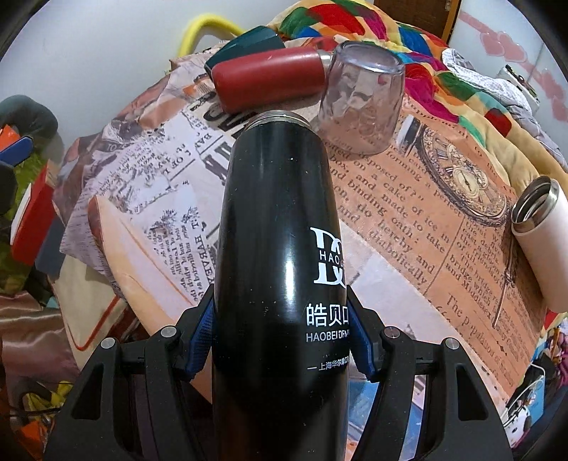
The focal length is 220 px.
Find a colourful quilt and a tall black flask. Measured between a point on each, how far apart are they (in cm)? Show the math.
Colourful quilt: pixel (430, 76), depth ≈ 33.9 cm
Tall black flask: pixel (280, 330), depth ≈ 6.8 cm
Difference in the image plane ≈ 58.4 cm
Depth difference = 33.9 - 6.8 = 27.1 cm
Distance = sqrt(difference in the image plane^2 + depth difference^2) = sqrt(58.4^2 + 27.1^2) = 64.4 cm
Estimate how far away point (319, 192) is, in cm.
9.7
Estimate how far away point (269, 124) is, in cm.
10.5
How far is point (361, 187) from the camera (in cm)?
16.1
